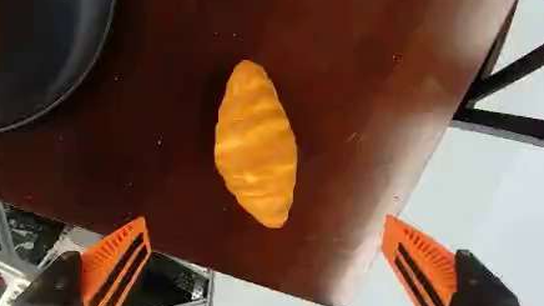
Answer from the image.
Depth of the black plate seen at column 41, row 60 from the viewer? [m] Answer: ~0.237 m
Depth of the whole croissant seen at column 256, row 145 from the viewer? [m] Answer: ~0.227 m
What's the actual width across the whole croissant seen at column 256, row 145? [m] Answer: ~0.066 m
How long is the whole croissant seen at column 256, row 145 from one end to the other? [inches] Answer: ~4.8 in
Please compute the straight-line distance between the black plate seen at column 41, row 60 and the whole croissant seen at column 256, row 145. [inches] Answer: ~7.3 in
